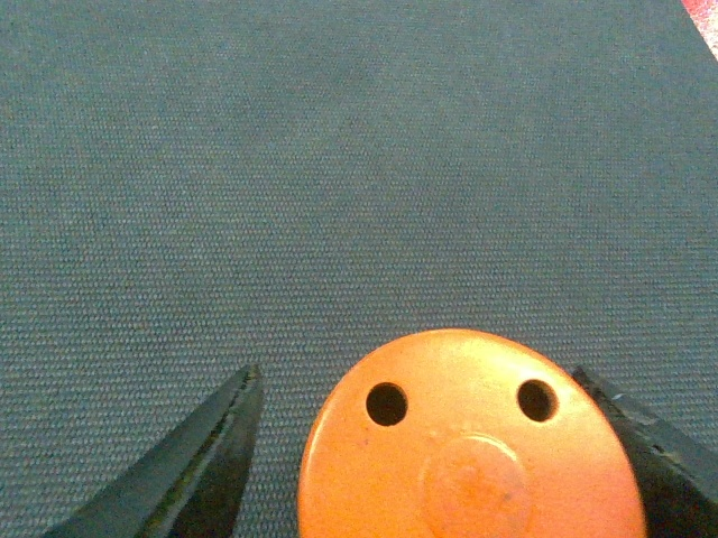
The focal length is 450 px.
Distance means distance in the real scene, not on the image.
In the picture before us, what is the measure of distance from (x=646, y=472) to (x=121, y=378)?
13.1 cm

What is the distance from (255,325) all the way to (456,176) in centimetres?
9.5

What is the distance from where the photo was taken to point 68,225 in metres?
0.156

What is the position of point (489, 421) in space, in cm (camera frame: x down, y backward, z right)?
(2.2, -7.1, 2.0)

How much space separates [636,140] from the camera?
0.190m

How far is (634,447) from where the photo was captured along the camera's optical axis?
0.075 metres

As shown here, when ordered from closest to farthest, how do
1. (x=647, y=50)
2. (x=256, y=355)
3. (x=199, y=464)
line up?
(x=199, y=464)
(x=256, y=355)
(x=647, y=50)

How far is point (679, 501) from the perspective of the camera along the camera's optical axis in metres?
0.066

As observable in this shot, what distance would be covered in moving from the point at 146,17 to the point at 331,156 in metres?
0.121

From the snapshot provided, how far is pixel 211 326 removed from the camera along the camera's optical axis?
0.140 m

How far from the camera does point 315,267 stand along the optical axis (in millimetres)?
152

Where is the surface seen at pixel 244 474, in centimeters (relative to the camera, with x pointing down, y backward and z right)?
(3.7, -8.5, -2.3)

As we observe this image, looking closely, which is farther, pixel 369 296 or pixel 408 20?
pixel 408 20

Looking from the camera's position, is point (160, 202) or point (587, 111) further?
point (587, 111)

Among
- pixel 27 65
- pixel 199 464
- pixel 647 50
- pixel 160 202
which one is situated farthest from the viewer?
pixel 647 50

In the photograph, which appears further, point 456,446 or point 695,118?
point 695,118

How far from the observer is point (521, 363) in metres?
0.075

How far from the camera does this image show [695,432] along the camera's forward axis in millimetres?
132

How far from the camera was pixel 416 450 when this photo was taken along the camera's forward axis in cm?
6.9

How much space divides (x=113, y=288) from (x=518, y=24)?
223 mm

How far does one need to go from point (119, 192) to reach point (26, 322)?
0.176 ft

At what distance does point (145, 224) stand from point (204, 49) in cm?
9.7

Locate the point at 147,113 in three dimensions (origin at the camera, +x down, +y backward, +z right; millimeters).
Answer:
(-68, -182, -88)
